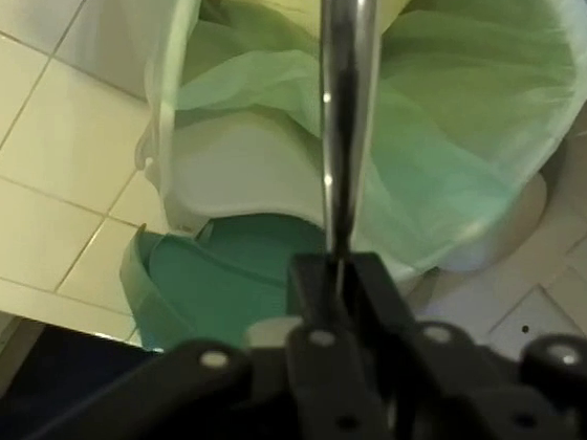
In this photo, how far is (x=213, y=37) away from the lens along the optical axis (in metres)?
0.519

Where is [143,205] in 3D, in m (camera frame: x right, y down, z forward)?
(-0.135, -0.013, 0.677)

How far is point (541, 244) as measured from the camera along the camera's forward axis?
0.780 m

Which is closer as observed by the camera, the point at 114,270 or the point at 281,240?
the point at 281,240

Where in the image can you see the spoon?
(351, 19)

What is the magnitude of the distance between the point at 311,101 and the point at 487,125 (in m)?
0.119

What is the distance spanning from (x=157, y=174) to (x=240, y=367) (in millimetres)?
261

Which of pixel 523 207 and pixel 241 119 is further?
pixel 523 207

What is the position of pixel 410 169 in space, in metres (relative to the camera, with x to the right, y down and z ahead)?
(0.073, -0.032, 0.499)

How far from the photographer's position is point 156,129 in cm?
35.8

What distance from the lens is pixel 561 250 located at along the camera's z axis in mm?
763

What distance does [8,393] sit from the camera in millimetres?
2133

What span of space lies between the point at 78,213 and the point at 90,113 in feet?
0.327

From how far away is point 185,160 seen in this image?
15.61 inches

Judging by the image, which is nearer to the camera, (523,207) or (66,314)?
(66,314)

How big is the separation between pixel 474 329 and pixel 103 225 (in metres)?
0.390

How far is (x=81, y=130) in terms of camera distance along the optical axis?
60.7cm

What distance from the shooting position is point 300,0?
549 millimetres
